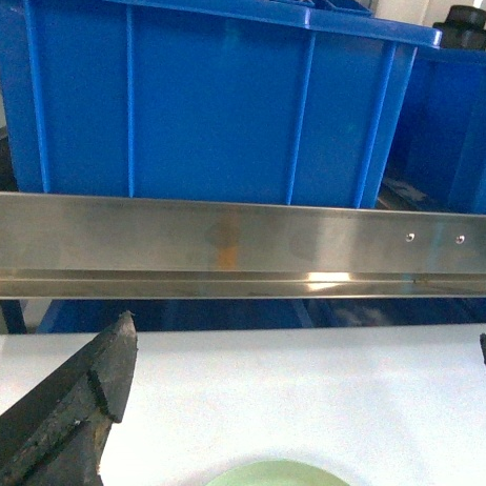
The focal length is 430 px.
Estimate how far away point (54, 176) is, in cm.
33.3
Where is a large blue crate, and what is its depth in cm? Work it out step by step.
Position in the image: (159, 90)
Edges: (1, 80), (402, 100)
Apparent size = √((402 - 1)² + (100 - 80)²) = 401 px
Real size ≈ 31.0 cm
Depth = focal length × real size / apparent size = 430 × 31.0 / 401 = 33.2 cm
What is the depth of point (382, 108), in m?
0.354
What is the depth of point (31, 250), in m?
0.349
